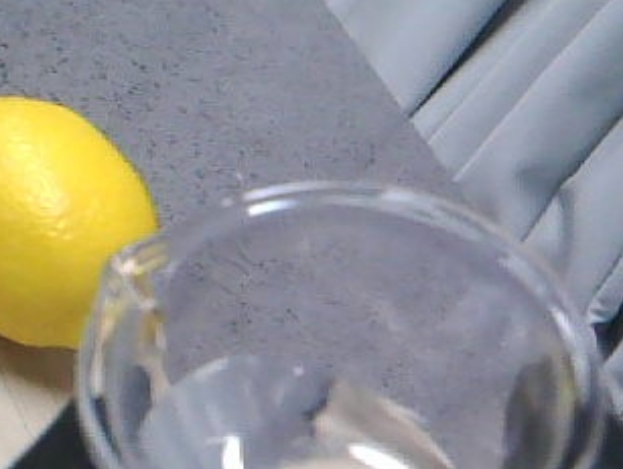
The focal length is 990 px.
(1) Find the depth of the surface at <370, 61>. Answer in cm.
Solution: 68.4 centimeters
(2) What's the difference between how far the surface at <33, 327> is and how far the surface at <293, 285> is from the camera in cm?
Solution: 18.1 centimeters
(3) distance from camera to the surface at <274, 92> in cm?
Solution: 57.4 centimeters
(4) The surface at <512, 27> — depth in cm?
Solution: 62.5 centimeters
